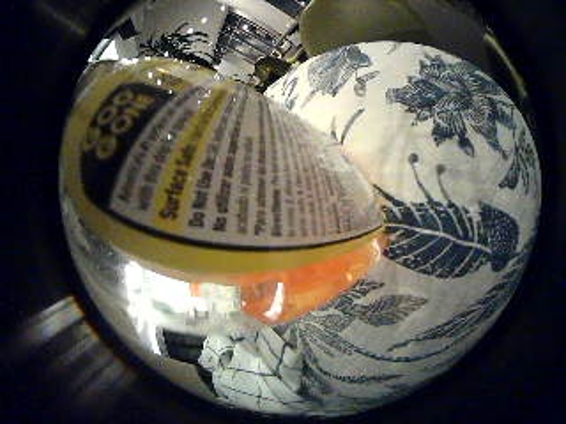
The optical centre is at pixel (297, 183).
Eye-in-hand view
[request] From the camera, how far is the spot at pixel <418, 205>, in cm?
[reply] 4.6 centimeters
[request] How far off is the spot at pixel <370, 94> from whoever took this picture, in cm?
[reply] 7.9 centimeters
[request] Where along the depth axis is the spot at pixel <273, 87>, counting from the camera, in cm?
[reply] 28.1 centimeters
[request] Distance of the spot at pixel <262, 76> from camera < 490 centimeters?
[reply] yes
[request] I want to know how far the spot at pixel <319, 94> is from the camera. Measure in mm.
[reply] 125 millimeters
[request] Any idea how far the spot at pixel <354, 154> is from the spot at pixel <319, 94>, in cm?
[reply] 8.8 centimeters
